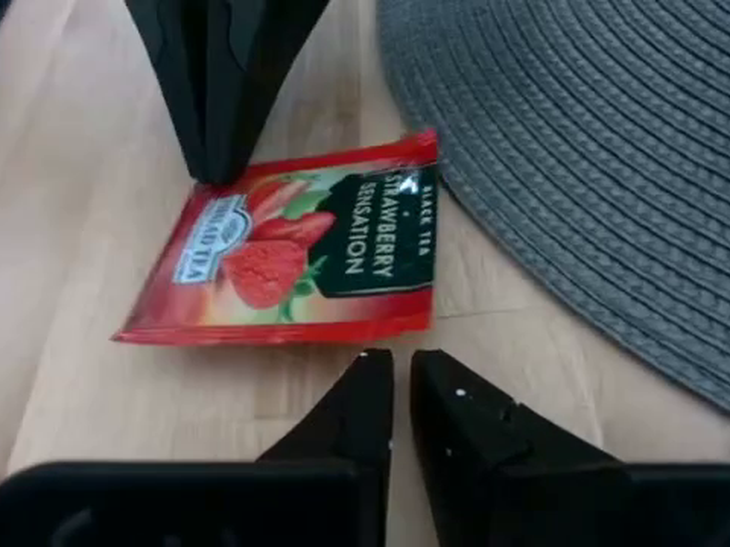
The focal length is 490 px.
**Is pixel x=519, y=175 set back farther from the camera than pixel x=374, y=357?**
Yes

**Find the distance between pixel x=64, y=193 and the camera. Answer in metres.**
0.157m

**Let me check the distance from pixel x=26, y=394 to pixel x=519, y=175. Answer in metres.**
0.135m

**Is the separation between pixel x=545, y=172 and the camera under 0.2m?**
Yes

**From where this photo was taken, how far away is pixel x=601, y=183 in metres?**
0.115m

